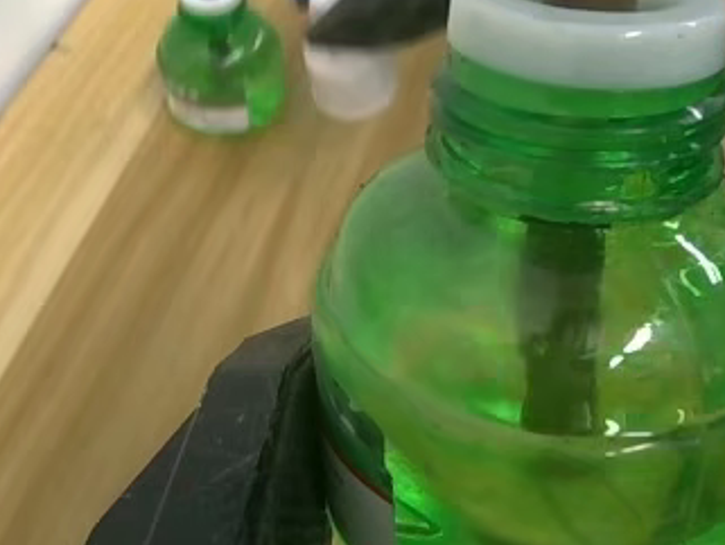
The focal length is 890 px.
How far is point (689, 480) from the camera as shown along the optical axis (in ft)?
0.222

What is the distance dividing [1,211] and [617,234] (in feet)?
1.061

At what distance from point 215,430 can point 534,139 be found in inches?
1.35

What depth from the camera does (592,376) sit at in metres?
0.065

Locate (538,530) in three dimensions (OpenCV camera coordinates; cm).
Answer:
(1.4, 2.0, 6.9)

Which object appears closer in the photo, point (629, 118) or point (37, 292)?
point (629, 118)

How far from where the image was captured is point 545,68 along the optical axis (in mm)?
62

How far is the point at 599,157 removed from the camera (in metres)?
0.063

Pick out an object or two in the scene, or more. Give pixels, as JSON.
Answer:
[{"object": "green bottle", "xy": [556, 408]}]

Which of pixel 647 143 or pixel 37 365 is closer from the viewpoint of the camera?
pixel 647 143

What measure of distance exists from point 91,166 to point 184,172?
37 mm

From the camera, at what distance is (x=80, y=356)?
1.018 ft

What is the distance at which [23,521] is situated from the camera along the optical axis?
0.907 feet

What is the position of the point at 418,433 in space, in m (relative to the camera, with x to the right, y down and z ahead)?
(0.004, 0.012, 0.069)

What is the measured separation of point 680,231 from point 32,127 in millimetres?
347

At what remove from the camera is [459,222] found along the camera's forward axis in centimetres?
6.9

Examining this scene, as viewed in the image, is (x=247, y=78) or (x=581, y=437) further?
(x=247, y=78)

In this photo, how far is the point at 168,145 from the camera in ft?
1.205
